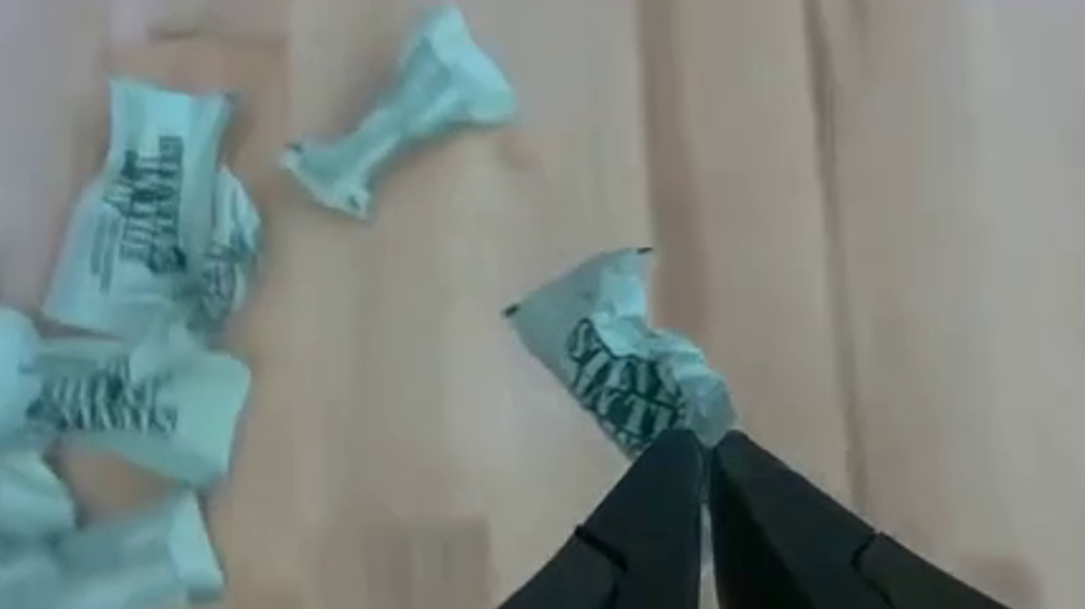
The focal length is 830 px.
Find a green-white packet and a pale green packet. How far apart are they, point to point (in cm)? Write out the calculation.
Green-white packet: pixel (59, 387), depth ≈ 18.5 cm
Pale green packet: pixel (448, 94), depth ≈ 19.5 cm
Offset in the image plane ≈ 11.1 cm
Depth offset = 19.5 - 18.5 = 1.0 cm
Straight-line distance = √(offset in the image plane² + depth offset²) = √(11.1² + 1.0²) = 11.1 cm
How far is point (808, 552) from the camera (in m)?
0.073
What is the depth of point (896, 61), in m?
0.212
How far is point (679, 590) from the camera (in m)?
0.065
